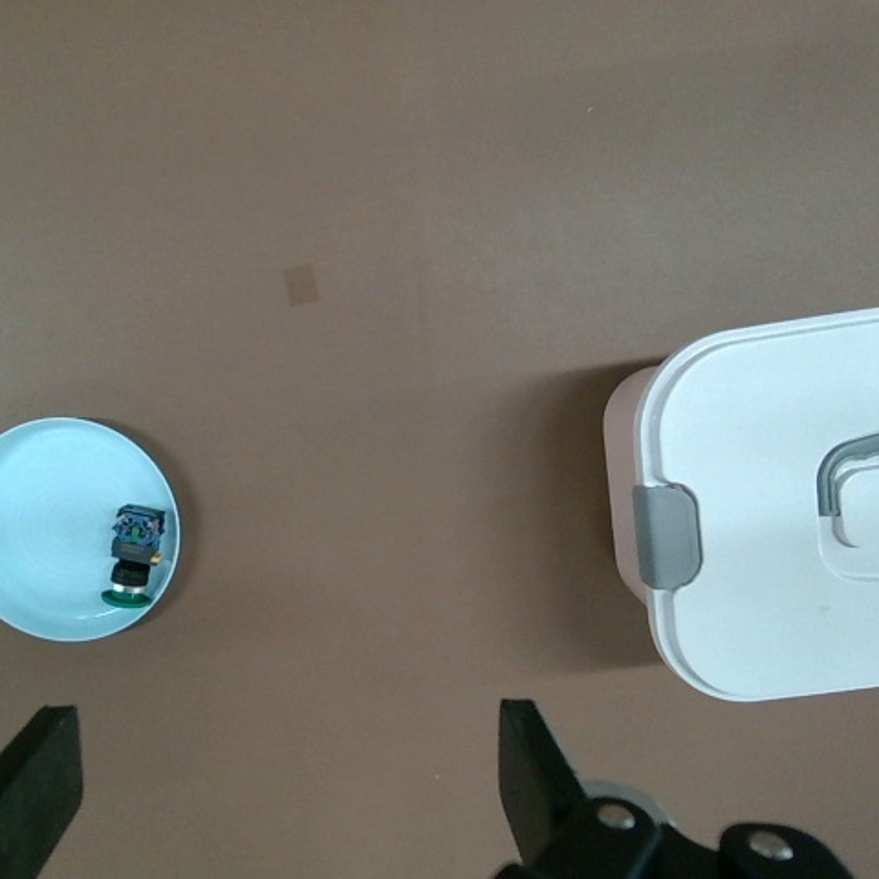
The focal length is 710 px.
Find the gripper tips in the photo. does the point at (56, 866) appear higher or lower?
lower
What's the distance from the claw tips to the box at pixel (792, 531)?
~396 mm
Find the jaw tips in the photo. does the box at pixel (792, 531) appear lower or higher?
higher
